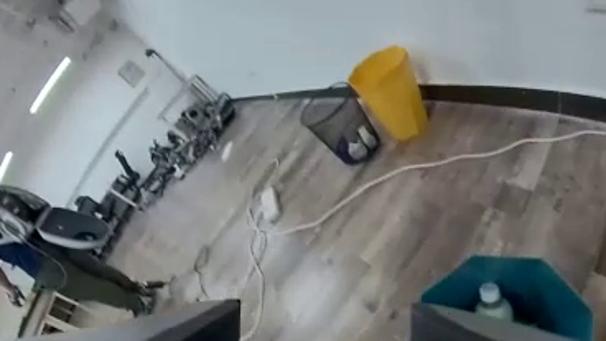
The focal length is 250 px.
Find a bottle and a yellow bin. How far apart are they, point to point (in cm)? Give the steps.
Bottle: pixel (493, 303), depth ≈ 32.2 cm
Yellow bin: pixel (387, 84), depth ≈ 76.2 cm
Offset across the image ≈ 51.2 cm
Depth offset = 76.2 - 32.2 = 44.0 cm
Straight-line distance = √(offset across the image² + depth offset²) = √(51.2² + 44.0²) = 67.5 cm
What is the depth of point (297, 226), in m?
1.056
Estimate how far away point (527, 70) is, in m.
0.554
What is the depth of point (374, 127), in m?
1.102
